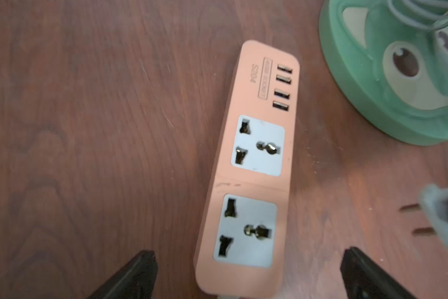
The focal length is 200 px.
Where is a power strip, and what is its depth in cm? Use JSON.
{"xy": [240, 247], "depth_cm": 10.8}
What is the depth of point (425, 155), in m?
0.21
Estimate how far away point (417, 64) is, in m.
0.20
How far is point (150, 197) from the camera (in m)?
0.13
